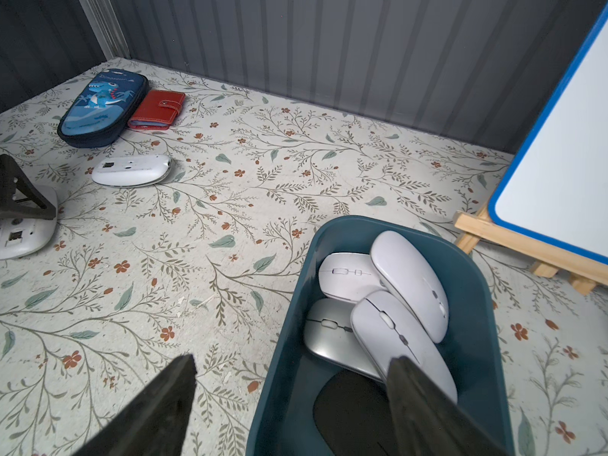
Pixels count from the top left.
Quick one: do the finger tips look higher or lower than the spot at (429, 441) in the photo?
higher
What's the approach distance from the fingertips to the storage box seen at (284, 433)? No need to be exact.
about 6 centimeters
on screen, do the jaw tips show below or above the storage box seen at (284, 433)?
above
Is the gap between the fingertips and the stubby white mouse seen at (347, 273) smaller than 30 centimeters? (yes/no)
yes
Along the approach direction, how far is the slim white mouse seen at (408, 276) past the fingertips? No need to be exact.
about 14 centimeters
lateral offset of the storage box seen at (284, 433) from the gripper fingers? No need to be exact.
left by 1 centimeter
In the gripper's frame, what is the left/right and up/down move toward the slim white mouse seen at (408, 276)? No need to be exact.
right by 11 centimeters, then down by 6 centimeters
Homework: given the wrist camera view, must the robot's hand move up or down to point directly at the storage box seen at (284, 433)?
down
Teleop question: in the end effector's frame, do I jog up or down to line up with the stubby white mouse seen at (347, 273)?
down
